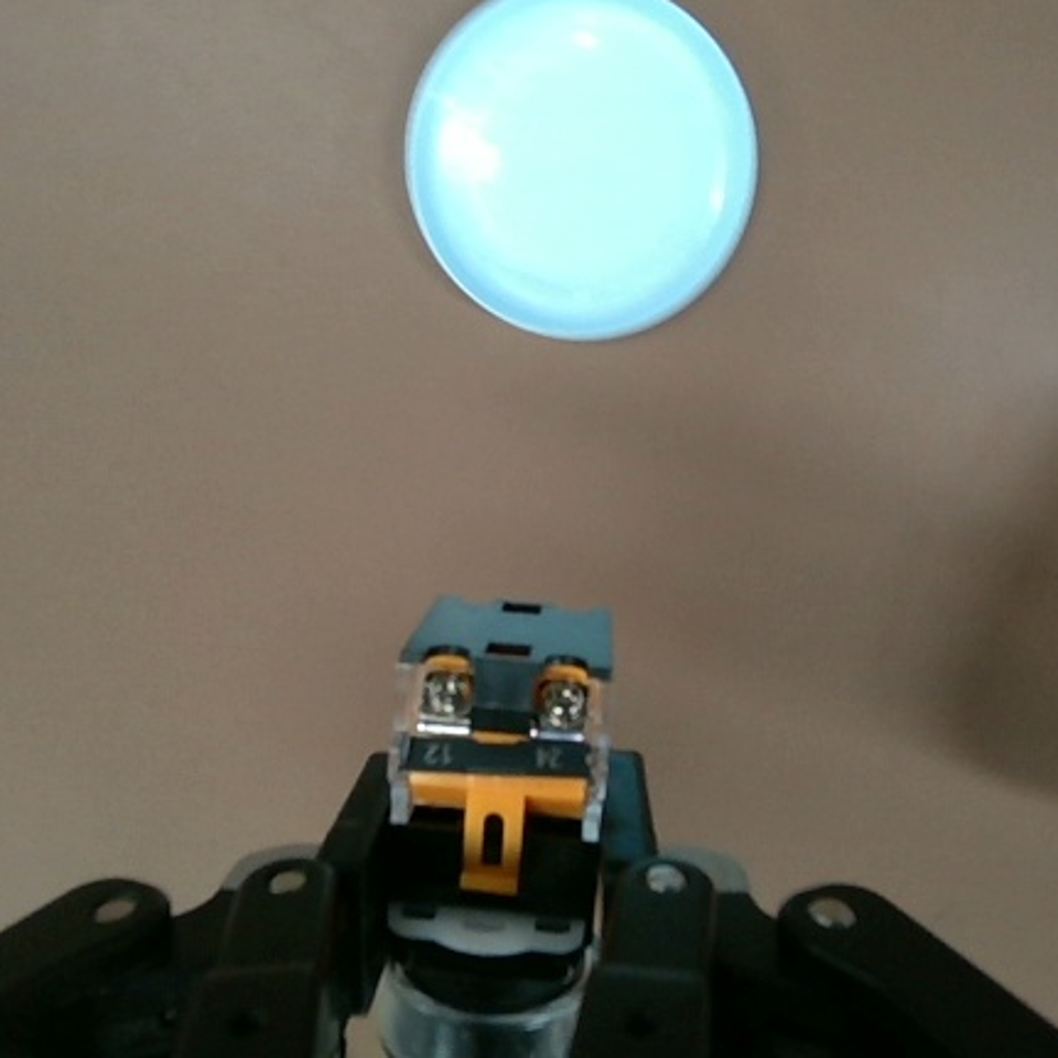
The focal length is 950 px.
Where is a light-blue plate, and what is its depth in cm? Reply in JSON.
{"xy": [583, 155], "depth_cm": 52.4}
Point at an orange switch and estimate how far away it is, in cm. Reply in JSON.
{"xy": [499, 767], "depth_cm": 12.8}
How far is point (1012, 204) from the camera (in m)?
0.54
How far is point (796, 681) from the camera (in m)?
0.60
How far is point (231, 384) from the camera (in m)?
0.55
